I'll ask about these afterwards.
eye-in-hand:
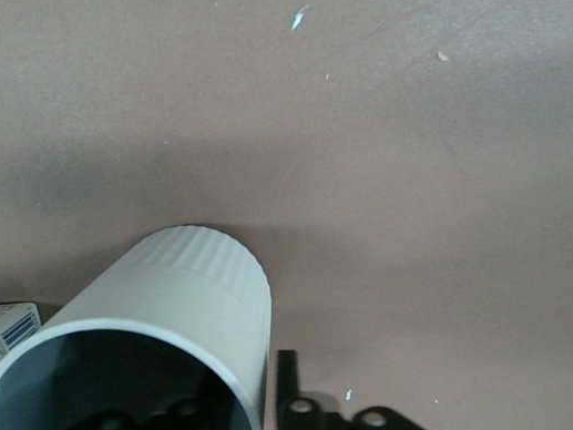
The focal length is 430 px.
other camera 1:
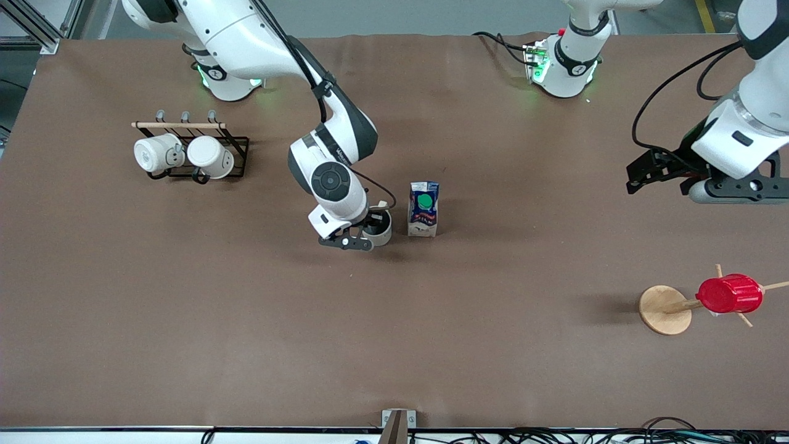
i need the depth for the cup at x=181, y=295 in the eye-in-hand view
138 millimeters.

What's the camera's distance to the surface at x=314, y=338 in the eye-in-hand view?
218 millimeters.

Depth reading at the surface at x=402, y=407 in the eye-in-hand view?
225 millimeters.

